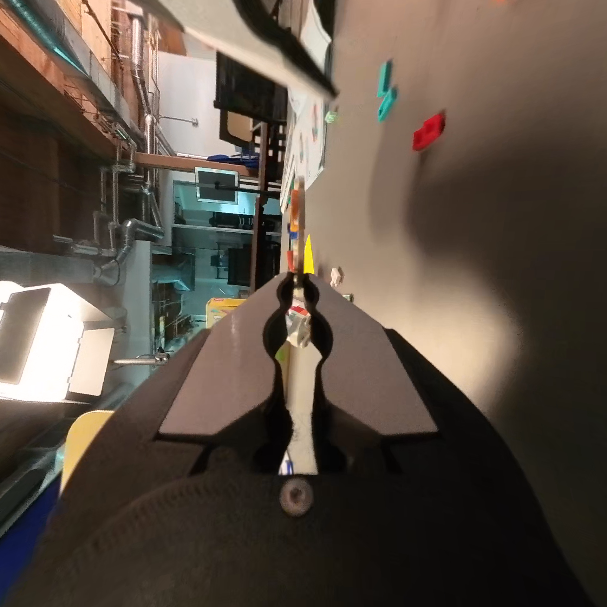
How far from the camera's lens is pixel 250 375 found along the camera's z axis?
78mm

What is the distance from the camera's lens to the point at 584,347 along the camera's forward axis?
6.7cm

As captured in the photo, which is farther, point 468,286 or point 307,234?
point 307,234

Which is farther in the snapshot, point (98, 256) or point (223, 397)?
point (98, 256)

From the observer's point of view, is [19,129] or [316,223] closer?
[316,223]

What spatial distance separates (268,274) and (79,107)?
380.5cm

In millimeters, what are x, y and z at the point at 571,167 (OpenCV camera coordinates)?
(67, -34, 72)

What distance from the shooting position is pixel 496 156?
0.09 meters

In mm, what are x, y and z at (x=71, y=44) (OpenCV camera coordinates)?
(-2372, -2657, 2874)

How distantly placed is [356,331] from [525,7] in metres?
0.11

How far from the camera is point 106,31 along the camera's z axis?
4.34 m

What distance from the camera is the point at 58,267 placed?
316.0cm

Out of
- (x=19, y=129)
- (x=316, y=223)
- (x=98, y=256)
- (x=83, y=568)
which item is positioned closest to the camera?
(x=83, y=568)

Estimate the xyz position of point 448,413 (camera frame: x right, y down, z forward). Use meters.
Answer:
(0.035, 0.027, 0.069)

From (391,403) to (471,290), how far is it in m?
0.06

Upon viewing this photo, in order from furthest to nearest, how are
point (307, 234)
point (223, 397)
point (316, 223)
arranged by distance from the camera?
1. point (307, 234)
2. point (316, 223)
3. point (223, 397)

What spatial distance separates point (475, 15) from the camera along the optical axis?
105 millimetres

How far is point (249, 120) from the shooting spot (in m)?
2.54

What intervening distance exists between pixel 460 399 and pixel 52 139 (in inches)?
198.33

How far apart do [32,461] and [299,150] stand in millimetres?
4072

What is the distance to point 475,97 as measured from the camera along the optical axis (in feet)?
0.34

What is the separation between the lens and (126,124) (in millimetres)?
4222

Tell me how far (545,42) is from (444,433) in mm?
109
